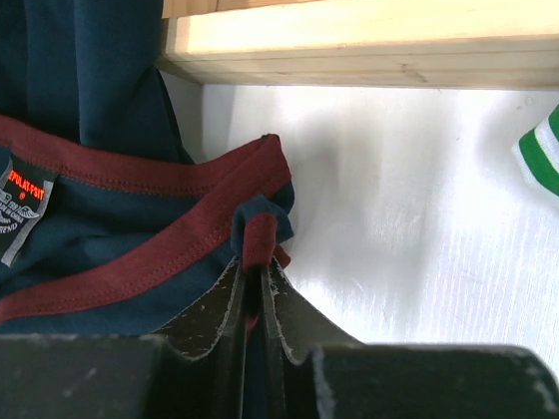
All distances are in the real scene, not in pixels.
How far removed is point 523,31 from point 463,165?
6.1 centimetres

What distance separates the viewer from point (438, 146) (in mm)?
165

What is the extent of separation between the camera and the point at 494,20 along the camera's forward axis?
0.111m

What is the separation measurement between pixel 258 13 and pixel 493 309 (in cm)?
14.6

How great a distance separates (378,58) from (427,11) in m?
0.025

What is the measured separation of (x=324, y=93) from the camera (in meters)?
0.190

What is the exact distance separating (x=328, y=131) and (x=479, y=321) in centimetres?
10.4

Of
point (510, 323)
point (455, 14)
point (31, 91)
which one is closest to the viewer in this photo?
point (455, 14)

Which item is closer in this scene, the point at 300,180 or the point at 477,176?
the point at 477,176

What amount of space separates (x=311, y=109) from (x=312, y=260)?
0.074 m

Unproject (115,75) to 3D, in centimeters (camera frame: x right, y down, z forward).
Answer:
(-6.7, -5.5, 15.8)

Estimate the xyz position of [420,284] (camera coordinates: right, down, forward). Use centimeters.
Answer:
(6.0, 3.2, 16.7)

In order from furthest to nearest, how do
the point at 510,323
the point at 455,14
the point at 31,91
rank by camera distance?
the point at 31,91
the point at 510,323
the point at 455,14

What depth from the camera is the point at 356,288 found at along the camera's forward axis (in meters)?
0.180

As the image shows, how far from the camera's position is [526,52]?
11.8cm

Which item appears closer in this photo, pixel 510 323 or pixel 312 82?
pixel 510 323

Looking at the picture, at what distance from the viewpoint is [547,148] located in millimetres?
110

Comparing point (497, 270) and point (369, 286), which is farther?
point (369, 286)

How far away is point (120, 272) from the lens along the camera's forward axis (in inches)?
6.33

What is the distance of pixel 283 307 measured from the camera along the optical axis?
0.095m

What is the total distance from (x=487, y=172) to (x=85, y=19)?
169 mm

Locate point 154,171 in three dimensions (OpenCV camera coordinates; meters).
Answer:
(-0.054, -0.016, 0.166)

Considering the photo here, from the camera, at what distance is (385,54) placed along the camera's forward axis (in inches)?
5.37
